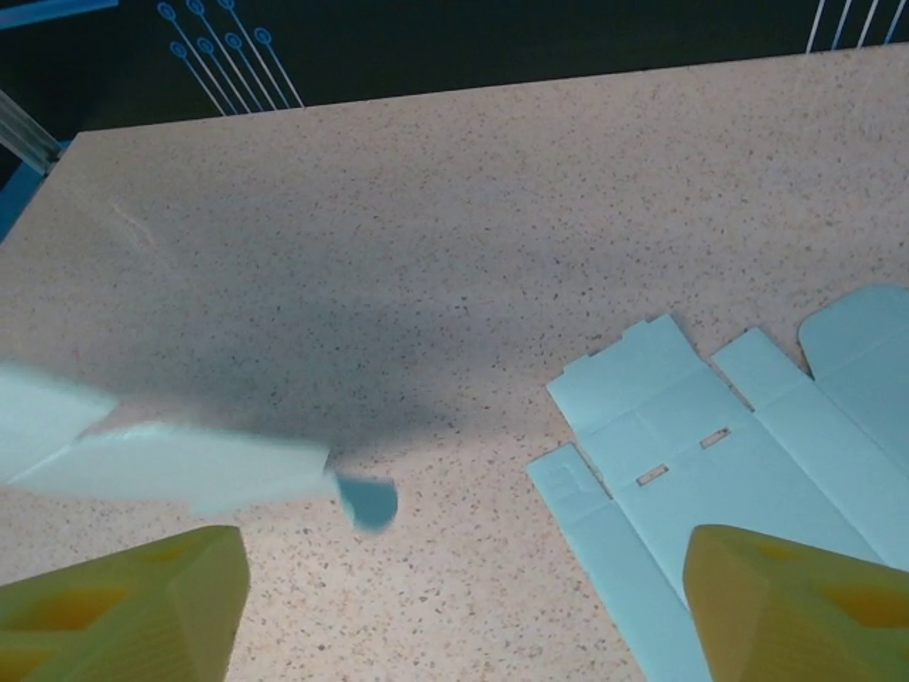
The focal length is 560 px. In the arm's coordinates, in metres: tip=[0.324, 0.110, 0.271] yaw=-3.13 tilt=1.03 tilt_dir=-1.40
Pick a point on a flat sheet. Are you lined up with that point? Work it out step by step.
Flat sheet: pixel (746, 485)
Where the gripper would land, going straight down: (582, 643)
Offset right in the image ≈ 0.104 m
Offset up in the image ≈ 0.080 m
Image right, in the arm's axes = (cos(yaw), sin(yaw)) = (cos(-3.13), sin(-3.13)) = (-1.000, -0.012)
Image up, in the arm's axes = (-sin(yaw), cos(yaw)) = (0.012, -1.000)
Move = offset right · image right + offset up · image up = 0.104 · (-1.000, -0.012) + 0.080 · (0.012, -1.000) = (-0.103, -0.081) m
Goal = tip + move = (0.324, 0.110) + (-0.103, -0.081) = (0.221, 0.029) m
Length of the move = √((-0.103)² + (-0.081)²) = 0.131 m
Lined up (within 0.02 m)? 0.131 ≥ 0.02, so no
